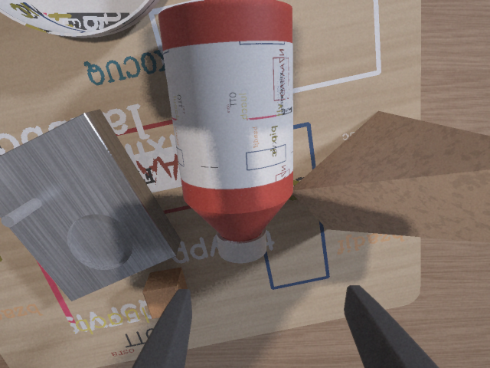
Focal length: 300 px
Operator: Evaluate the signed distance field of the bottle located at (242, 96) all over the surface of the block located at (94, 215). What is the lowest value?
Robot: 3.0 cm
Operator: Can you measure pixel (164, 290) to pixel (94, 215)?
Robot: 6.7 cm
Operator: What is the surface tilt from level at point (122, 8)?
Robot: 0 degrees
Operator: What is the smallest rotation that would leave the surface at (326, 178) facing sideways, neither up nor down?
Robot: 0 degrees
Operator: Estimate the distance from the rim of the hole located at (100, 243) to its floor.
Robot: 0.5 cm
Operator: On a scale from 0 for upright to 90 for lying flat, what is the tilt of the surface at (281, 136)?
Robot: 45 degrees
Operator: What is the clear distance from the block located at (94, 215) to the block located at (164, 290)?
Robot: 1.4 cm
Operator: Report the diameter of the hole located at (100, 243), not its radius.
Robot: 4.1 cm
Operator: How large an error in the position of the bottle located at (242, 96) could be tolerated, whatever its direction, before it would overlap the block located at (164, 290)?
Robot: 4.4 cm
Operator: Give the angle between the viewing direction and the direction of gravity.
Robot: 20 degrees
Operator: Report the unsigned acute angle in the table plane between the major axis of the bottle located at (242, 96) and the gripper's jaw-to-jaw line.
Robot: 87 degrees
